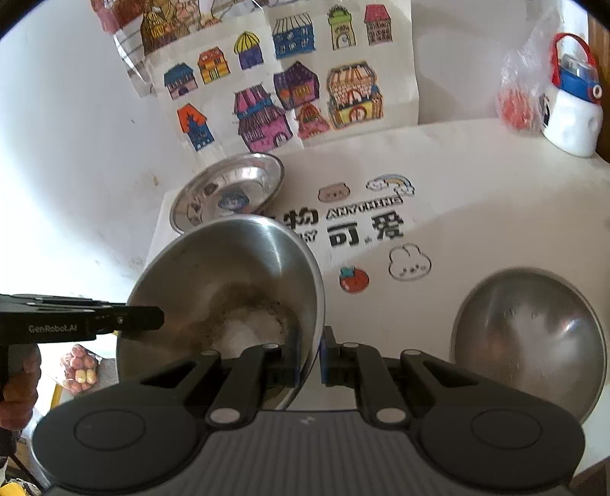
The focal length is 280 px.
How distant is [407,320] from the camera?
220mm

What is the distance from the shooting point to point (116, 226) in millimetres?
503

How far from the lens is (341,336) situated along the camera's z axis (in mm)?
227

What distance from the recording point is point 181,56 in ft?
0.912

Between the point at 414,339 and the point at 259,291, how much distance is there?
126mm

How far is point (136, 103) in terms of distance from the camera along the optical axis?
1.042ft

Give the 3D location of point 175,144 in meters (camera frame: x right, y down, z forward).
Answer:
(-0.214, -0.194, 0.388)

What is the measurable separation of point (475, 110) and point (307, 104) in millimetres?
285

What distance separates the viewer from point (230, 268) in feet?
0.604

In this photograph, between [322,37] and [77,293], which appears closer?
[322,37]

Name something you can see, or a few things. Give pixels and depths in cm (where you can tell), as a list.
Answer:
- white bottle (572, 115)
- white table (475, 172): 30.0 cm
- plastic bag (523, 92): 26.6 cm

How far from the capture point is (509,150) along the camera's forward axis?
310 mm

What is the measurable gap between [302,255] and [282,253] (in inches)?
0.72

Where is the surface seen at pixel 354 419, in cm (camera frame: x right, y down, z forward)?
(1.0, 3.4, 5.5)

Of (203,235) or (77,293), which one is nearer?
(203,235)

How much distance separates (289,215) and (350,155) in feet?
0.437

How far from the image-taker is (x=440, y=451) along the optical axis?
0.137 ft

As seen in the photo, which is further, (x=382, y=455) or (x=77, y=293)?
(x=77, y=293)
